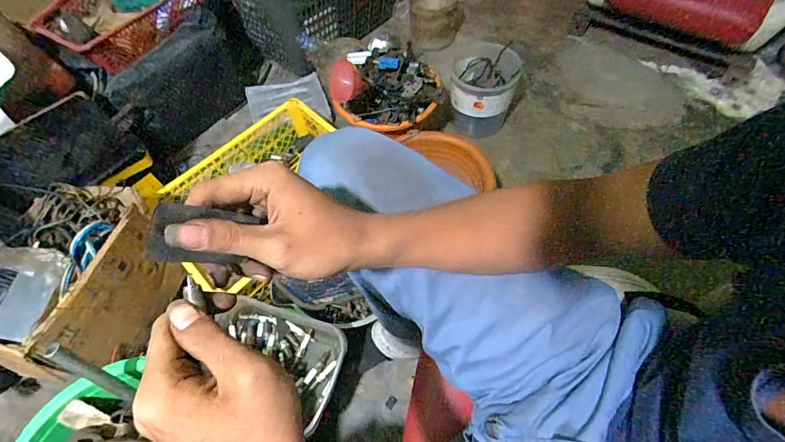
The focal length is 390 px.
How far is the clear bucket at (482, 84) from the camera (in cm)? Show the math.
Edges: (483, 41), (483, 137)
Physical size ≈ 25.2 cm
Size in pixels = 137 − 41 = 96 px
Depth = focal length × physical size ÷ size in pixels = 390 × 25.2 ÷ 96 = 102.4 cm
